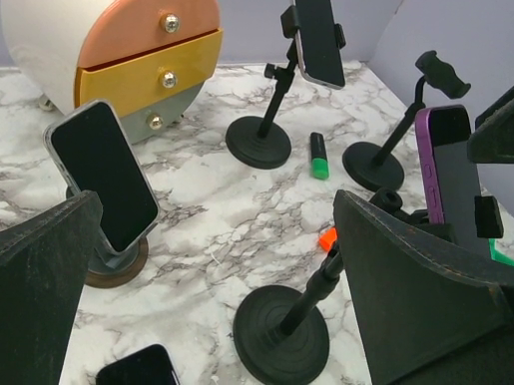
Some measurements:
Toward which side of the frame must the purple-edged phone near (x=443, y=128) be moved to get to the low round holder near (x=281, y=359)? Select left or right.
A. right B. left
B
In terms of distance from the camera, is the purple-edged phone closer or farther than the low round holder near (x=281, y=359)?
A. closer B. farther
A
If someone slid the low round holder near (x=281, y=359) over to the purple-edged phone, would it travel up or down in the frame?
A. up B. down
A
